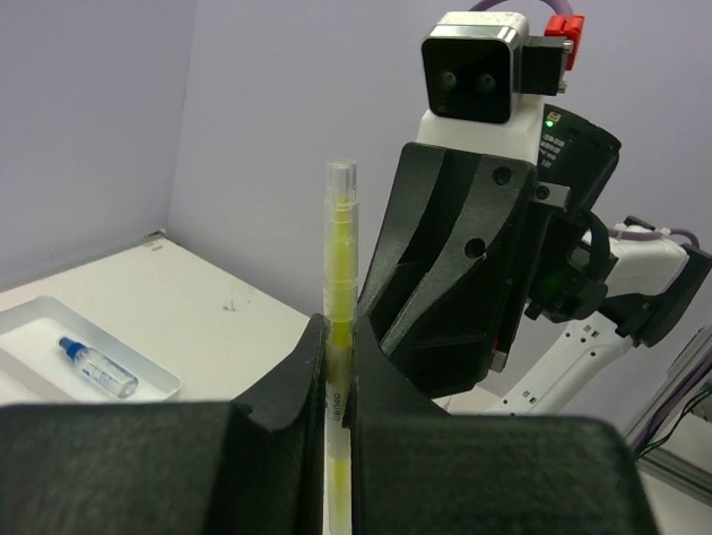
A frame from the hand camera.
[request] what depth is the surface at 362,145 at
I need it in centimetres. Digits only.
[reply] 79.1
[request] The surface at 179,243 farther than the surface at 524,494 by? I need it in centimetres. Digits only.
[reply] 99.9
[request] Which one is less deep in the scene, the surface at 50,281 or the surface at 536,385?
[reply] surface at 536,385
[request] How much distance separates the camera from the surface at 374,197? I need it in centimetres. Digits only.
[reply] 81.2
